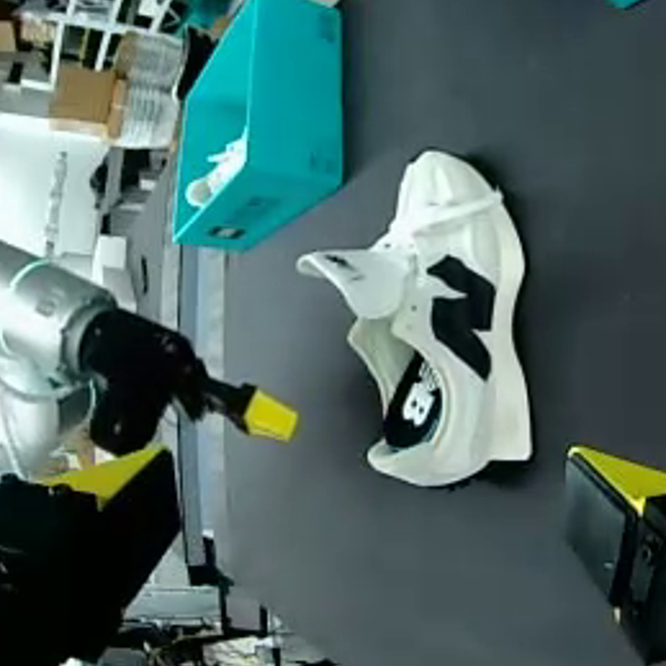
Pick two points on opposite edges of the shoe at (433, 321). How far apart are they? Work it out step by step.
True size ~ 14.0 cm
Edge pixels: (355, 350), (517, 291)
Apparent size = sqrt((517 - 355)**2 + (350 - 291)**2) = 172 px
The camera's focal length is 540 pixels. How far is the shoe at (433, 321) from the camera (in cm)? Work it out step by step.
Depth = focal length * true size / apparent size = 540 * 14.0 / 172 = 44.0 cm
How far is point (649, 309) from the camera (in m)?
0.336
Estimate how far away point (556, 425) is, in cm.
38.8
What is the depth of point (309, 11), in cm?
73.7
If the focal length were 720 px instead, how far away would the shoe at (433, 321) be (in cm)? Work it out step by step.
Depth = focal length * true size / apparent size = 720 * 14.0 / 172 = 58.6 cm
